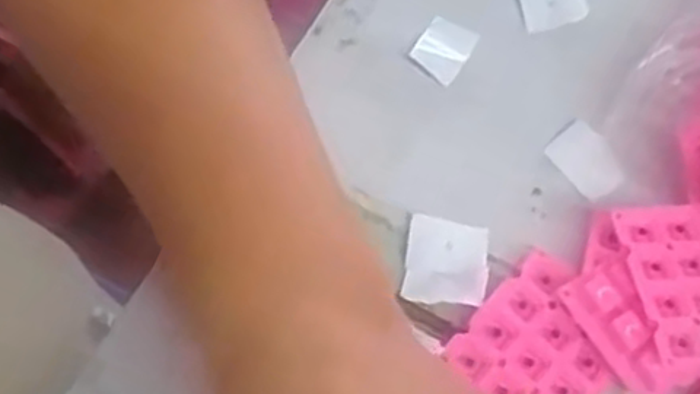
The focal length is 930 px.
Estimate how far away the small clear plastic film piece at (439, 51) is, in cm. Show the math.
Edges: (460, 25), (427, 73)
Actual span ≈ 2.3 cm
Span in the image = sqrt((460 - 427)^2 + (73 - 25)^2) = 58 px
Depth = focal length * actual span / span in the image = 930 * 2.3 / 58 = 36.9 cm
